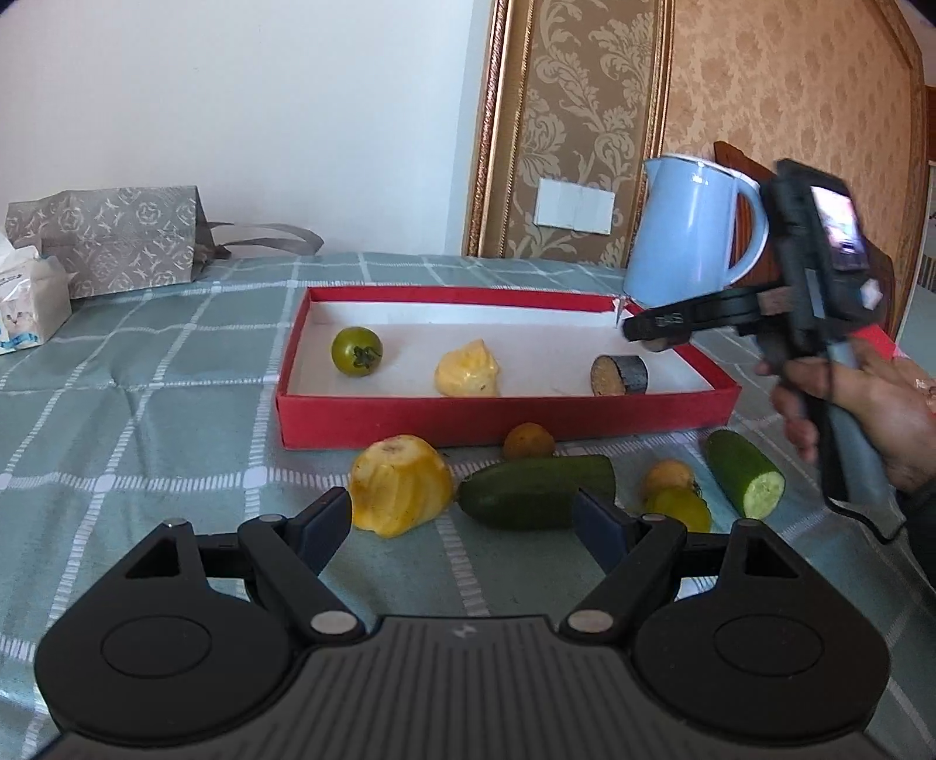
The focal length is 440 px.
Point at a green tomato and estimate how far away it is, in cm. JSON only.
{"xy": [355, 349], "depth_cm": 27.3}
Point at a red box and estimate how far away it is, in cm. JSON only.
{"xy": [544, 339], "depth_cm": 38.9}
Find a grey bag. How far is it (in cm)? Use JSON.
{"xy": [124, 238], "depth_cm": 37.2}
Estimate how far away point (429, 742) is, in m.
0.04
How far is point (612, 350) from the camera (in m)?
0.39
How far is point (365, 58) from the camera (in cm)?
59.6
